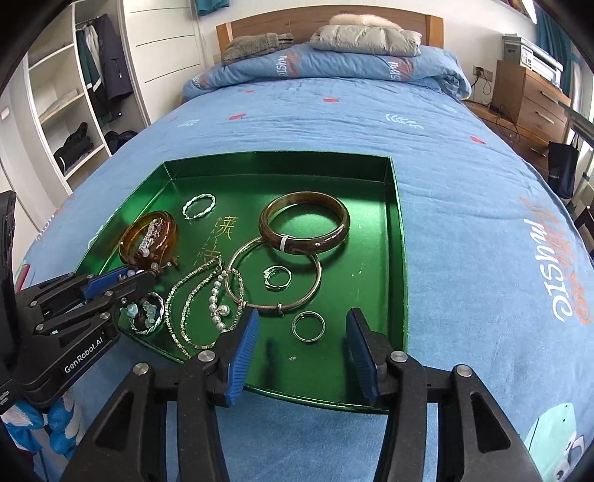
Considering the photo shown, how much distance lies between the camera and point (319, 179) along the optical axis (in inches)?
9.36

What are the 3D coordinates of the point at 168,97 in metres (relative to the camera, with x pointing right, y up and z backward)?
(-0.922, 1.074, -1.100)

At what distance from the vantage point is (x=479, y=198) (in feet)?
0.704

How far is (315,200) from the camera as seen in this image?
8.12 inches

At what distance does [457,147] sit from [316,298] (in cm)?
39.2

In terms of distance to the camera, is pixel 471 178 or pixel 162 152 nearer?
pixel 471 178

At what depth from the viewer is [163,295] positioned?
0.165 m

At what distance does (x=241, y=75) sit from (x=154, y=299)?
1.255 meters

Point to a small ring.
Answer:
[309,326]

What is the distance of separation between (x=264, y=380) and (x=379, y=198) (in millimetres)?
189

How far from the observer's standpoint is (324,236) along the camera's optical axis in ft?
0.536

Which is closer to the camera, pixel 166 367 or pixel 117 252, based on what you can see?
pixel 166 367

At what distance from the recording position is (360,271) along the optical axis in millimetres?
166

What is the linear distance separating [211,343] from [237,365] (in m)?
0.070

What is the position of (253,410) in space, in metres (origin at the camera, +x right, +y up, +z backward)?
(-0.029, -0.094, -0.110)

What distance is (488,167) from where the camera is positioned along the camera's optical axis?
27.1 cm

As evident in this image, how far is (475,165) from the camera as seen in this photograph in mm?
271
